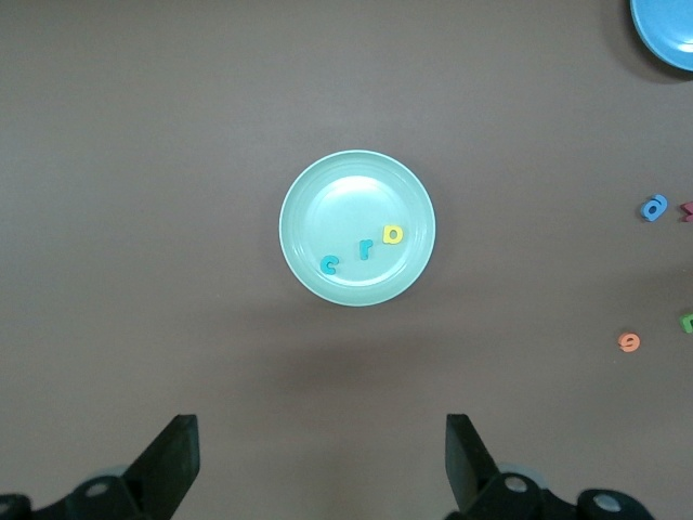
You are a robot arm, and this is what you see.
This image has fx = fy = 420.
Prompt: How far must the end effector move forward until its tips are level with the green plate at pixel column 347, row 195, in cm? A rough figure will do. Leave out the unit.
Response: 39

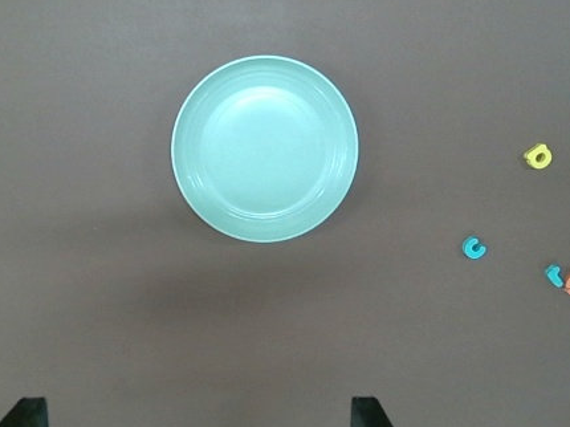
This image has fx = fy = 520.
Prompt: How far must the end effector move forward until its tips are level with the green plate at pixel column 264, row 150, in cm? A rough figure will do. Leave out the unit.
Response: 41

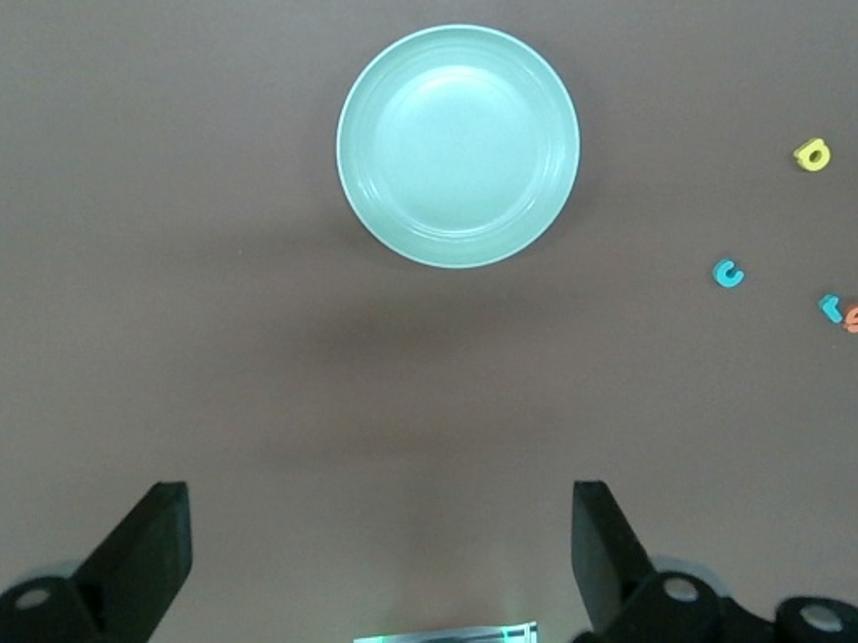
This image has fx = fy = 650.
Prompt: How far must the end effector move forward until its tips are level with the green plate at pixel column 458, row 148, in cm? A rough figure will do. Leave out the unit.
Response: 39

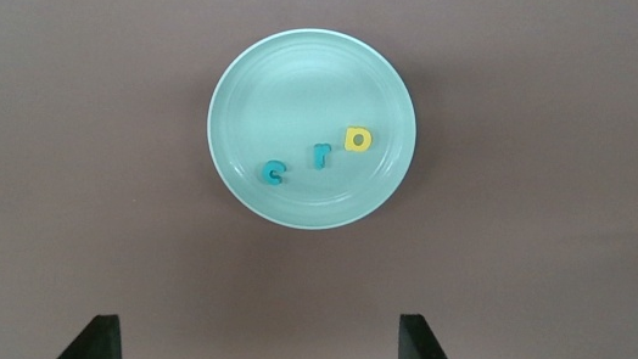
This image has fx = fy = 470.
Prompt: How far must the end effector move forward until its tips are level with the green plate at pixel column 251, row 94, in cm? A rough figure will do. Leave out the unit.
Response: 30

